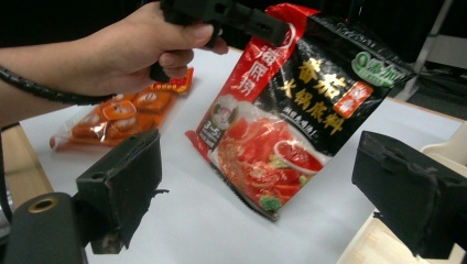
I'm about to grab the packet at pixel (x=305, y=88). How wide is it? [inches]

5.6 in

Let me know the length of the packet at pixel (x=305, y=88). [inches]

8.3 in

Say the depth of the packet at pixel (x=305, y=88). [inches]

9.1 in

